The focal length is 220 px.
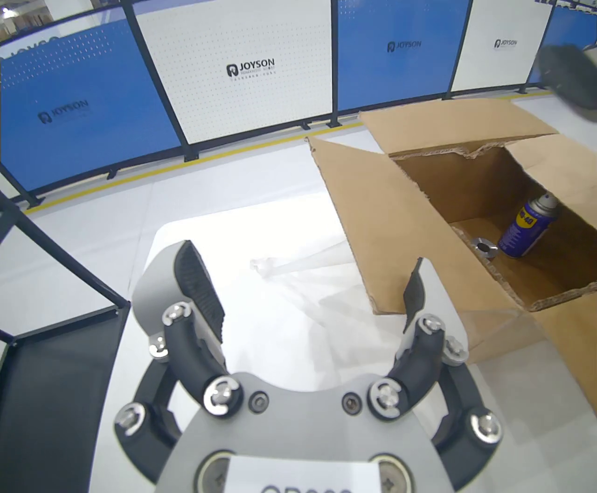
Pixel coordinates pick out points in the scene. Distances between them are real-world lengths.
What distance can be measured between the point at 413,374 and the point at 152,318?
0.091 metres

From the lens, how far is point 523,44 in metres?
2.239

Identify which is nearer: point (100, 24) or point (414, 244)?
point (414, 244)

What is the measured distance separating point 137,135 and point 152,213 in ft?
2.702

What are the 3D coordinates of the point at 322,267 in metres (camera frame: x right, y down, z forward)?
(0.030, 0.036, 0.380)

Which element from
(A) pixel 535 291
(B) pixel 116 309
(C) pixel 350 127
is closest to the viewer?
(A) pixel 535 291

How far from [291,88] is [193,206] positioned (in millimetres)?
1401

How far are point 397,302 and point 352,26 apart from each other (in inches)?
100.91

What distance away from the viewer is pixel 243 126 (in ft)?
6.856

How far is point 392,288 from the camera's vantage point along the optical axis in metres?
0.131

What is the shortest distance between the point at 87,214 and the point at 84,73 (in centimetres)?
100.8

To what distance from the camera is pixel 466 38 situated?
2.086 m

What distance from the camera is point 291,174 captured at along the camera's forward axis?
1.763 m

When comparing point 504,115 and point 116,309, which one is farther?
point 116,309

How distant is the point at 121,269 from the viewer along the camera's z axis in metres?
1.224

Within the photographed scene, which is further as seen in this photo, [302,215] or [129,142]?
[129,142]

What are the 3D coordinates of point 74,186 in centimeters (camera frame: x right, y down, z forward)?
(-216.8, -55.5, 195.9)

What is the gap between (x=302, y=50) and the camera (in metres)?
1.811

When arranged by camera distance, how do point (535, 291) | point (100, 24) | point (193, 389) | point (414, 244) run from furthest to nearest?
point (100, 24), point (535, 291), point (414, 244), point (193, 389)

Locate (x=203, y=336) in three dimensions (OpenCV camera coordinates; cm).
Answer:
(-3.7, 3.3, 8.0)

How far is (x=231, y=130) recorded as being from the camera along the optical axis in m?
2.076

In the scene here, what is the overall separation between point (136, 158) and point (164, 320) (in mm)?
2528

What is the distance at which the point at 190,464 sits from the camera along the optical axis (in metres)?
0.049
